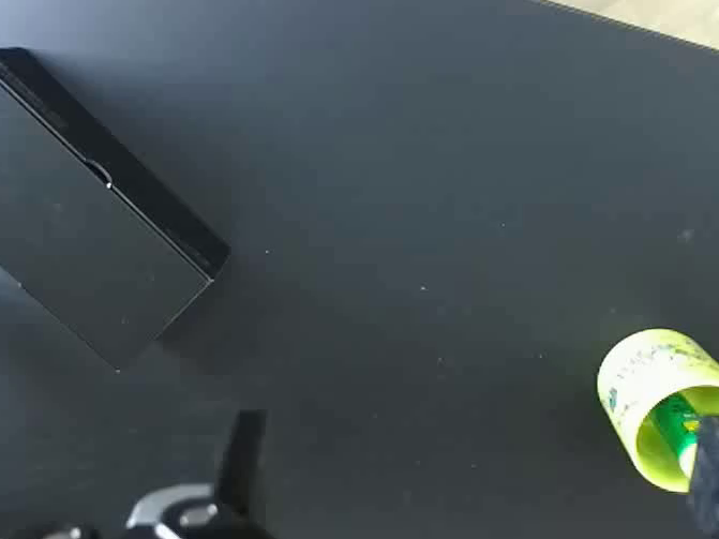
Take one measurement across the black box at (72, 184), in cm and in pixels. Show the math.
Actual size ≈ 11.6 cm
Endpoints: (2, 266), (114, 138)
Size in the image = √((114 − 2)² + (266 − 138)²) = 170 px
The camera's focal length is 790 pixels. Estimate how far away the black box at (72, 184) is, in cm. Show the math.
Depth = focal length × actual size ÷ size in the image = 790 × 11.6 ÷ 170 = 53.9 cm
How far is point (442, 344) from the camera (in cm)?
61.4
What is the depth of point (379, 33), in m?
0.528
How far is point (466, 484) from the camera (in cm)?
66.2
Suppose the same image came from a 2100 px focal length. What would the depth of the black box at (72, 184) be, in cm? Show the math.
Depth = focal length × actual size ÷ size in the image = 2100 × 11.6 ÷ 170 = 143.3 cm
